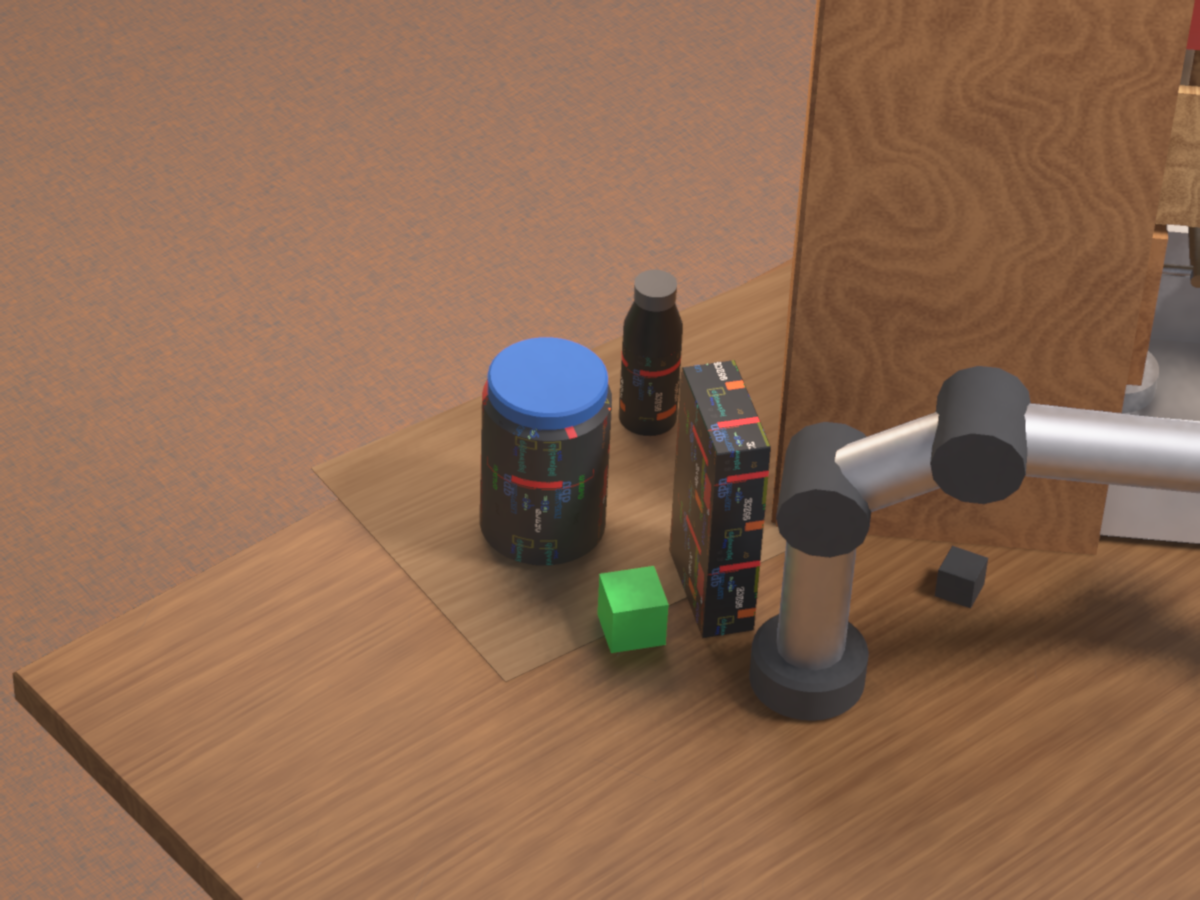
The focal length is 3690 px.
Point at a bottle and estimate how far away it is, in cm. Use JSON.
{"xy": [651, 356], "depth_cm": 259.3}
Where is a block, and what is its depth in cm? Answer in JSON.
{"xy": [632, 609], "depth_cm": 245.9}
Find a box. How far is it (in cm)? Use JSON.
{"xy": [719, 498], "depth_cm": 240.8}
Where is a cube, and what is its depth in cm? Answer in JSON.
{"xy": [961, 577], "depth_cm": 251.2}
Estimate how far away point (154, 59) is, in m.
4.338
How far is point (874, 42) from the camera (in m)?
2.294
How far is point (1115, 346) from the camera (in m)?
2.442
